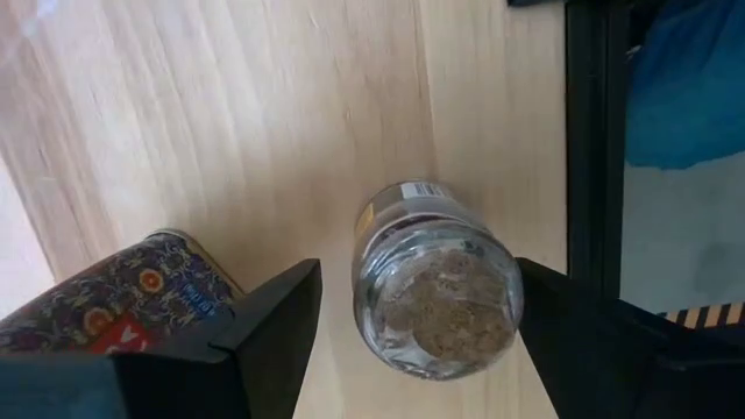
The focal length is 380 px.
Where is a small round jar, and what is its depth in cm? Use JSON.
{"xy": [437, 296], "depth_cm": 8.2}
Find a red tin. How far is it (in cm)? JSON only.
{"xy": [116, 305], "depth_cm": 9.6}
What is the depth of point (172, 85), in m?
0.118
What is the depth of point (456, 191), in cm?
13.0
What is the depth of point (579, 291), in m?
0.079
